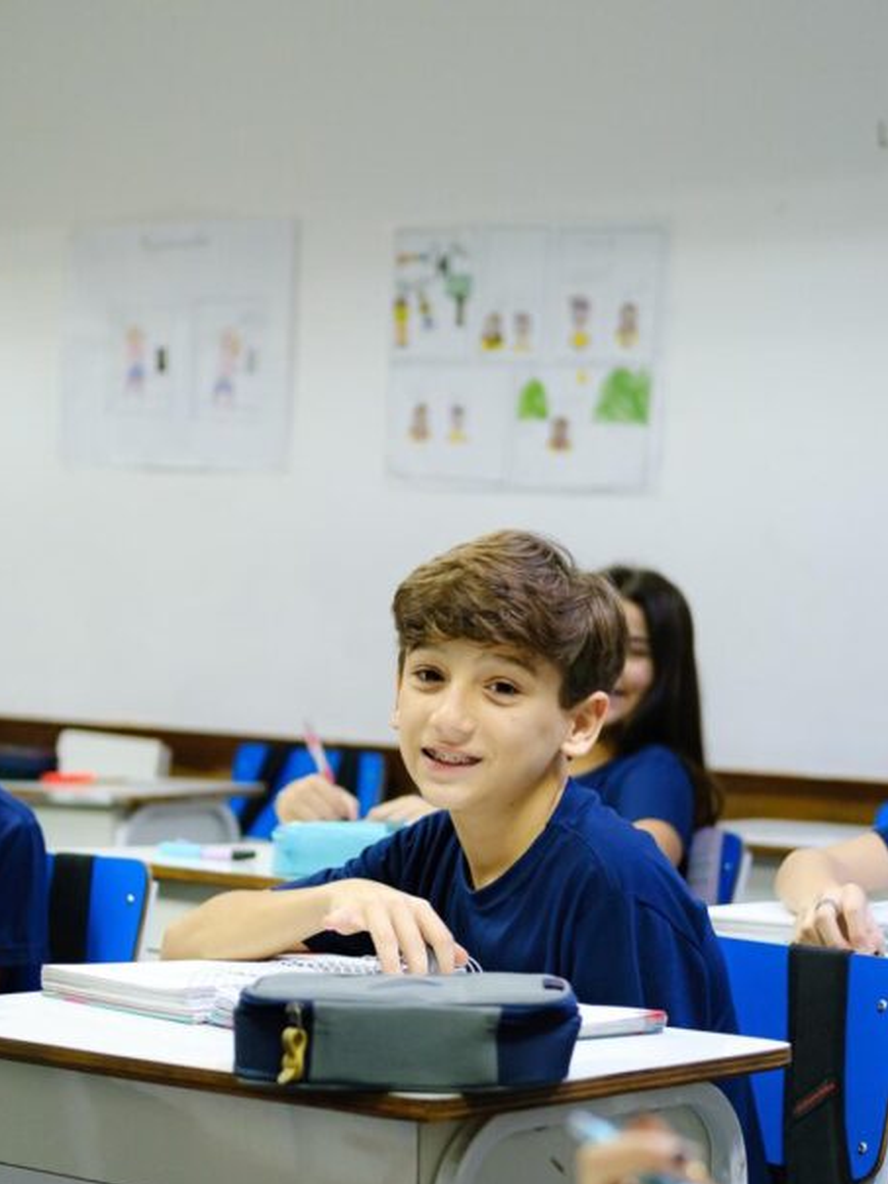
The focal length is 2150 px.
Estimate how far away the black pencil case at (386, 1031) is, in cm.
159.2
